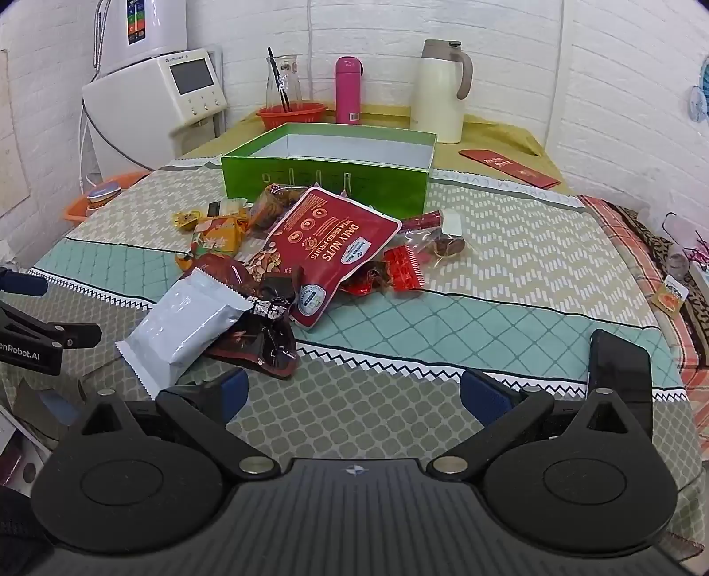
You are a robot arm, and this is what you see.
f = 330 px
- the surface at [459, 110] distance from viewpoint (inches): 26.7
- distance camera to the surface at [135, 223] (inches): 16.1
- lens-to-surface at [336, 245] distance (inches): 11.7
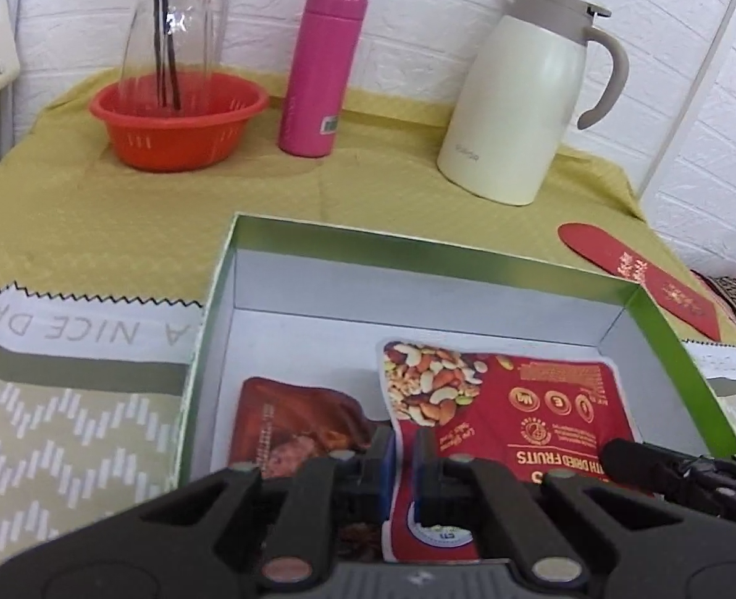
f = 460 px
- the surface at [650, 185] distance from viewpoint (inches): 25.6
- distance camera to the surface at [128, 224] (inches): 12.9
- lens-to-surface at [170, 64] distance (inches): 14.5
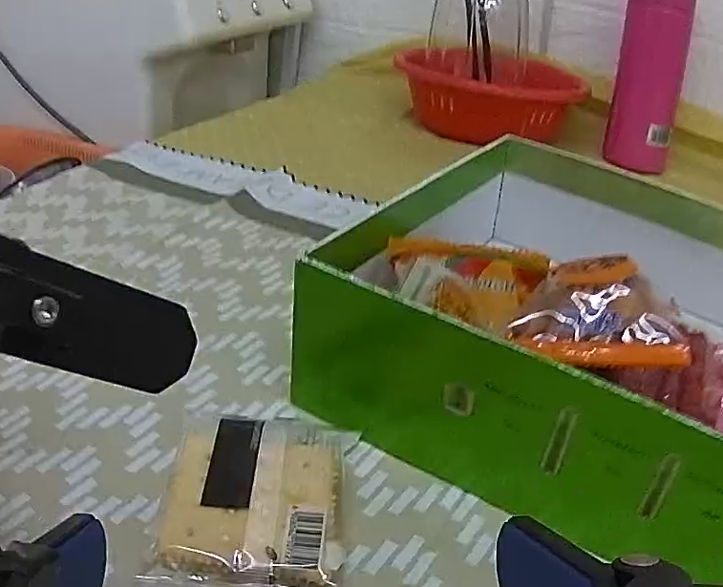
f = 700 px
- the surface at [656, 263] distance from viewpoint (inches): 15.3
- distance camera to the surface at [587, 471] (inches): 8.7
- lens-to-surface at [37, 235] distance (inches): 16.2
